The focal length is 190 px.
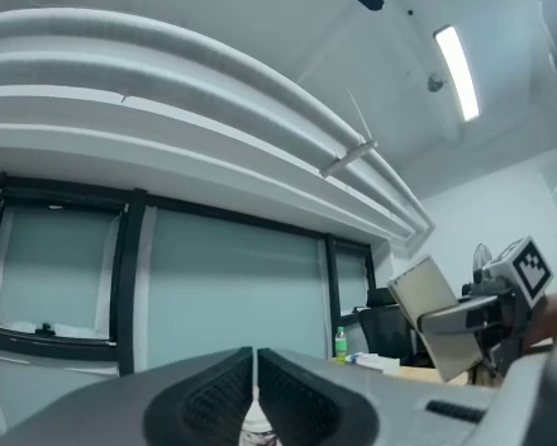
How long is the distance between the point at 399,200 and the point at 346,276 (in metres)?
1.133

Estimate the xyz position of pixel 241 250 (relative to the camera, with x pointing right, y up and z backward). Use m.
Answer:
(-0.266, -0.192, -1.330)

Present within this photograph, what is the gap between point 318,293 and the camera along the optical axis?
1680 millimetres

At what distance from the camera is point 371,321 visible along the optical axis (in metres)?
1.496

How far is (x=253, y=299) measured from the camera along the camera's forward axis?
4.123 feet

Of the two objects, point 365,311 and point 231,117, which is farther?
point 365,311

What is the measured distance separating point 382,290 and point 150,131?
2.175 meters

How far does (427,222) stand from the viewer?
2552mm

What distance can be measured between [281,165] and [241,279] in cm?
81.9

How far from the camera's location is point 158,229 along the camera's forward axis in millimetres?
1021

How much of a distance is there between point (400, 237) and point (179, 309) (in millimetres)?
3228

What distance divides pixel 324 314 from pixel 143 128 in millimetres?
1944

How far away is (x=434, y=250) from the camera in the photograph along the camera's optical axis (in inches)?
106.60

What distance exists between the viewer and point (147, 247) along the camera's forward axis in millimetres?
943

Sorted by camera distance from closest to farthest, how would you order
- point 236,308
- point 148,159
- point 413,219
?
point 148,159 → point 236,308 → point 413,219

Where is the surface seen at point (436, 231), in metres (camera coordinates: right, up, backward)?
(2.624, -0.051, -2.754)

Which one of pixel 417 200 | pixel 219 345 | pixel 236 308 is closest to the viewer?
pixel 219 345

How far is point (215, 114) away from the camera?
828mm

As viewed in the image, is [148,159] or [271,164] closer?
[148,159]

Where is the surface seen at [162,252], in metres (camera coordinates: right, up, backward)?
(-0.679, -0.160, -0.991)

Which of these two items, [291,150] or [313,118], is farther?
[291,150]

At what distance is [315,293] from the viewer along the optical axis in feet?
5.448

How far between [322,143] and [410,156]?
2889 millimetres
